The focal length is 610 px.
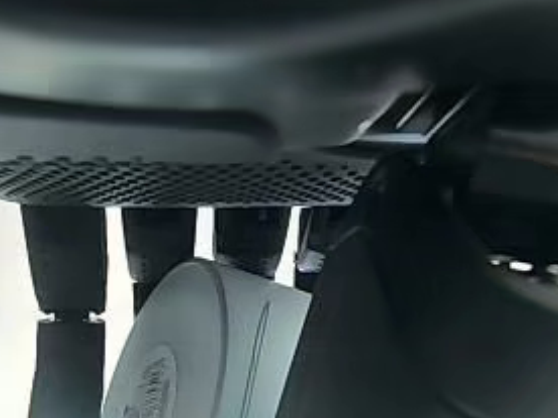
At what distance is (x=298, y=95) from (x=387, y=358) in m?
0.028

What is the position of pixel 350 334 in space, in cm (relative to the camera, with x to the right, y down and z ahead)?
(0.8, 1.4, 6.8)

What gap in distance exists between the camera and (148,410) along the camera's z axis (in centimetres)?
10.9

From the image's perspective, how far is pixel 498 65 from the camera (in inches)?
2.38

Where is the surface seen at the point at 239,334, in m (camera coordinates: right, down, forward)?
(-0.007, 0.022, 0.103)

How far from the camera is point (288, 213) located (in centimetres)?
15.2

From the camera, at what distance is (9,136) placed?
0.067m

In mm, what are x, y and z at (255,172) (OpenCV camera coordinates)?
(-4, -5, 90)

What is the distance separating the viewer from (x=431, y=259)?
0.205ft

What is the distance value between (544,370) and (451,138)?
0.024m

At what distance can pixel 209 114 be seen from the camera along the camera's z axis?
6.3 centimetres

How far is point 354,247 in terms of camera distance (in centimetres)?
7.0

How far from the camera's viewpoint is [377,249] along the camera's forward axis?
67mm

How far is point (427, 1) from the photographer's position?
5.4 centimetres

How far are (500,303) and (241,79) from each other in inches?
1.25

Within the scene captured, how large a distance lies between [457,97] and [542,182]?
0.038ft

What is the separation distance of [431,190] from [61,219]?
0.290ft
